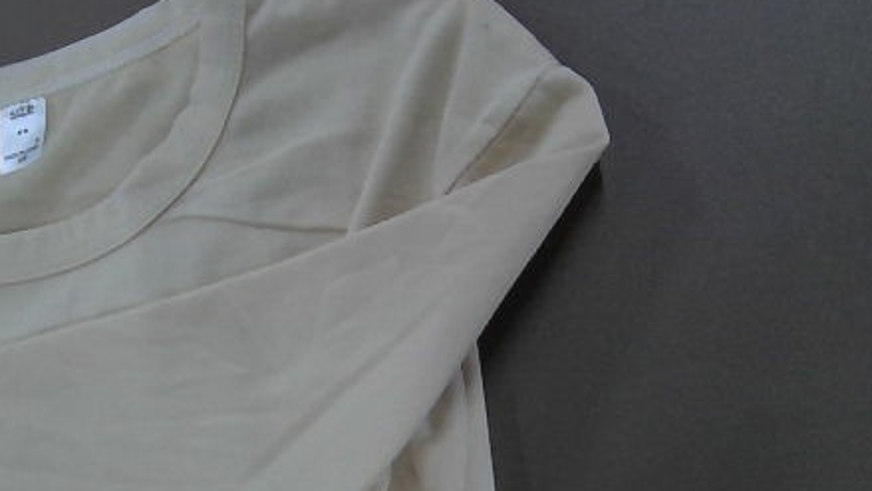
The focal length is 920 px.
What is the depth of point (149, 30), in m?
0.318
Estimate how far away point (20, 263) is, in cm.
32.9
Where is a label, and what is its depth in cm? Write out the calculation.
Pixel: (22, 122)
Edge pixels: (21, 102), (21, 167)
Size in pixels = 167 - 102 = 65 px
Real size ≈ 2.4 cm
Depth = focal length × real size / size in pixels = 920 × 2.4 / 65 = 34.0 cm
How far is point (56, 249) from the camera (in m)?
0.325
